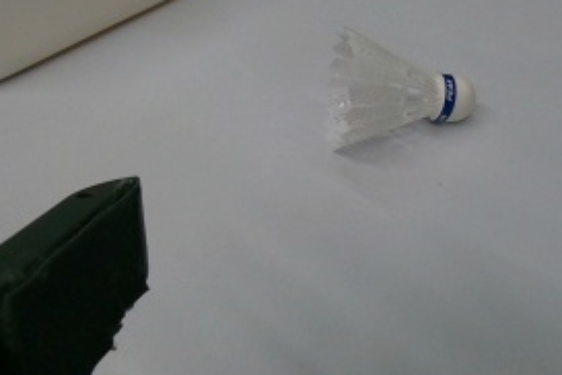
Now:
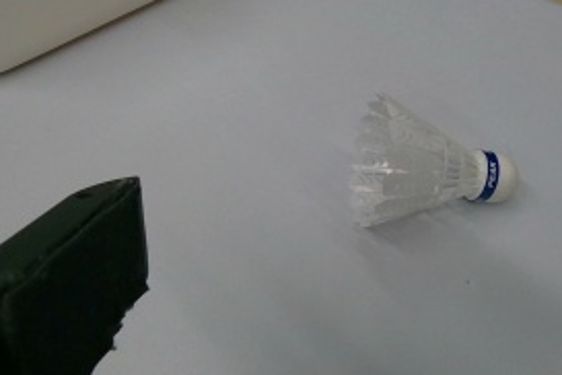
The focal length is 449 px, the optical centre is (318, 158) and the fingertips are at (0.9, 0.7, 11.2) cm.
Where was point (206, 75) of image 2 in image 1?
[190, 64]
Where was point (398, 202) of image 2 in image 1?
[367, 125]
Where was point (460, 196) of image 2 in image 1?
[424, 117]
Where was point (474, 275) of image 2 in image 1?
[446, 179]
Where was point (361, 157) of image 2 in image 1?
[332, 101]
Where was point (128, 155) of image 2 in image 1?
[121, 137]
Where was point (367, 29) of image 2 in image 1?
[333, 14]
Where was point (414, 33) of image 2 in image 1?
[376, 12]
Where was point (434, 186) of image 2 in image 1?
[398, 106]
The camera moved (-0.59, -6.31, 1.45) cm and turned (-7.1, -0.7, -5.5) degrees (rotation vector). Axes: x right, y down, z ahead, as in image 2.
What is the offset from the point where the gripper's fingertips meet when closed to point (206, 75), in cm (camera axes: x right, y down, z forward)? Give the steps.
Same point in image 1: (190, 64)
Lens distortion: small
Corrected for the turn = (190, 64) rotated by (7.1, 0.7, 5.5) degrees = (204, -8)
Parallax in y = -8 - 75 = -83 px
Pixels from centre = -8 - 158 = -166 px
Depth = (focal length * move down - pixels from centre * move ahead) / parallax = (449 * (-6.31) - (-166) * 1.45) / (-83) = (-2833.19 - (-240.7)) / (-83) = -2592.49 / (-83) = 31.2 cm
Right of the camera = (x - centre x) * depth / focal length = (206 - 318) * 31.2 / 449 = -7.8 cm
Down from the camera = (y - centre y) * depth / focal length = (75 - 158) * 31.2 / 449 = -5.8 cm
Offset = (right, down, depth) - fingertips = (-7.8, -5.8, 31.2) - (0.9, 0.7, 11.2) = (-8.7, -6.5, 20.0) cm
Between the fingers? no
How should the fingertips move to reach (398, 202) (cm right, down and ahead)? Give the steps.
Same point in image 1: (367, 125)
Lens distortion: small
Corrected for the turn = (367, 125) rotated by (7.1, 0.7, 5.5) degrees = (379, 73)
Parallax in y = 73 - 202 = -129 px
Pixels from centre = 73 - 158 = -85 px
Depth = (focal length * move down - pixels from centre * move ahead) / parallax = (449 * (-6.31) - (-85) * 1.45) / (-129) = (-2833.19 - (-123.25)) / (-129) = -2709.94 / (-129) = 21.0 cm
Right of the camera = (x - centre x) * depth / focal length = (398 - 318) * 21.0 / 449 = 3.7 cm
Down from the camera = (y - centre y) * depth / focal length = (202 - 158) * 21.0 / 449 = 2.1 cm
Offset = (right, down, depth) - fingertips = (3.7, 2.1, 21.0) - (0.9, 0.7, 11.2) = (2.8, 1.4, 9.8) cm
Between the fingers? no
